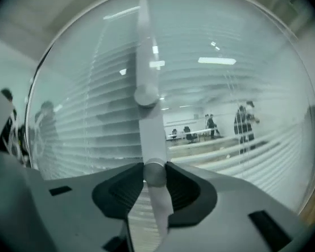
The range from the camera to the spot at (134, 55) is 17 centimetres.
Comparing how far the spot at (221, 67) and the spot at (90, 160) are from the camera, the nearer is the spot at (221, 67).
Measured from the camera, the spot at (111, 103) is 18 centimetres away.
The estimated depth of the spot at (135, 146) from the camera is 16 centimetres.
The spot at (107, 148) sits 17 centimetres from the camera.
From the lens, the spot at (81, 76) is about 20 centimetres away.
